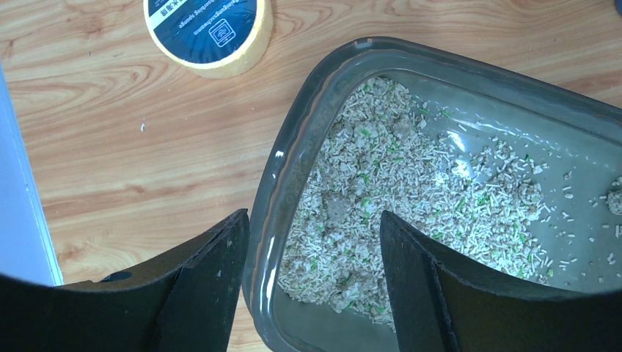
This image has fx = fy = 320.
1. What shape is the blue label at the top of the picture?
Round, like a disc
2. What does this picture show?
A black gripper is held over a dark grey tray of small whitish pellets with green bits, on a wood-grain surface with a roll of tape nearby.
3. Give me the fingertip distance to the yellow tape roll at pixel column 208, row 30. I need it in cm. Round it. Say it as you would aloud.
twenty centimetres
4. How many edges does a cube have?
A cube has twelve edges.
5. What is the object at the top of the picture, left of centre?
It is a roll of pale yellow tape with a blue label.
